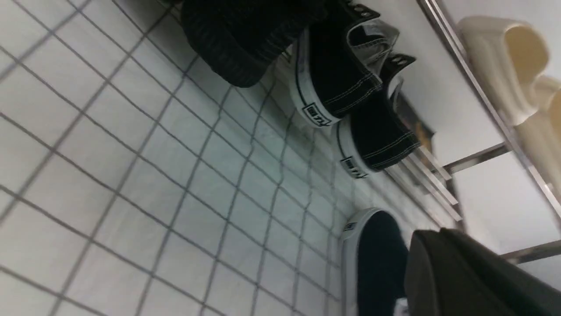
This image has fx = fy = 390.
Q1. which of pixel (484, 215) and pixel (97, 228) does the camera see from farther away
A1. Pixel (484, 215)

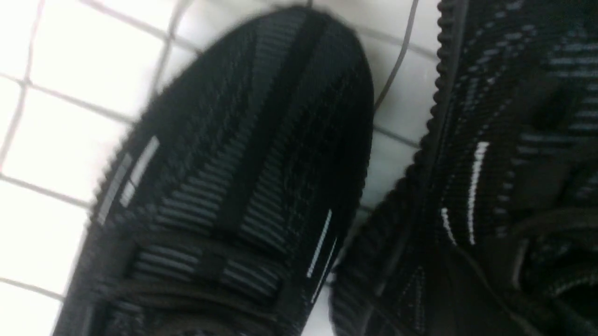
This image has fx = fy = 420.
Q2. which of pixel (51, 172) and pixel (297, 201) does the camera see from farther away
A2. Pixel (51, 172)

